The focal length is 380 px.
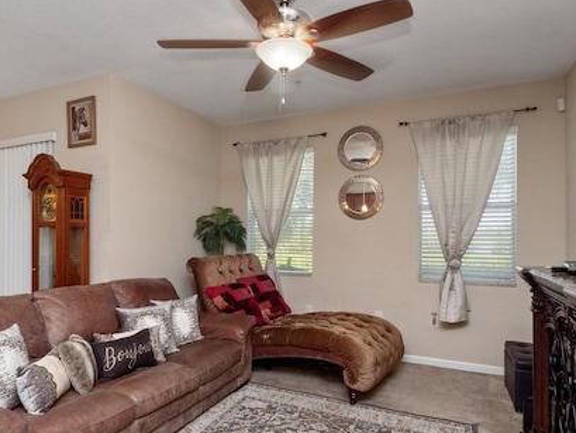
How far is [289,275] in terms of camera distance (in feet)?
15.2

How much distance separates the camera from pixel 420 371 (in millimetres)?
3634

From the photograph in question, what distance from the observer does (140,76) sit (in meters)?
3.55

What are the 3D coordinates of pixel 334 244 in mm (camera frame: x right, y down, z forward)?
(538, 342, 4397)

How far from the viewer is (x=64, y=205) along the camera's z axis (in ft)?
10.6

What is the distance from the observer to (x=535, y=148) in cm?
365

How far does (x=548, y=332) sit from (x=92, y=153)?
147 inches

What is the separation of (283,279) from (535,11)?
3397 millimetres

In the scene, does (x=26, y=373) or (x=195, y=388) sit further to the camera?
(x=195, y=388)

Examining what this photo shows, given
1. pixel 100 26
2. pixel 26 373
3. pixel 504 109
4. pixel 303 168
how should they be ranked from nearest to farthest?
pixel 26 373 < pixel 100 26 < pixel 504 109 < pixel 303 168

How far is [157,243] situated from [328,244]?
191 cm

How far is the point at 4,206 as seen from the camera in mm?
3846

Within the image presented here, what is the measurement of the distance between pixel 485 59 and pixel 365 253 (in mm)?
2106

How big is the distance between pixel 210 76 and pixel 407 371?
3365 millimetres

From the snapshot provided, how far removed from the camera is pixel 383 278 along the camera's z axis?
13.6 feet

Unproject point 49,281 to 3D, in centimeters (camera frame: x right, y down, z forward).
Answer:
(-216, 60, 338)

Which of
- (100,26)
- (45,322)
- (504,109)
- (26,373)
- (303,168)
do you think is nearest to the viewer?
(26,373)

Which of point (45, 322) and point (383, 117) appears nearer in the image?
point (45, 322)

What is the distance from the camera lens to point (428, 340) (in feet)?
12.8

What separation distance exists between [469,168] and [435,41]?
134cm

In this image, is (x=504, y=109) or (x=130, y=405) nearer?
(x=130, y=405)

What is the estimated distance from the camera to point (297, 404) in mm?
2791

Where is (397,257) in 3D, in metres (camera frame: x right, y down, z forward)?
(1.18, 0.45, 4.08)
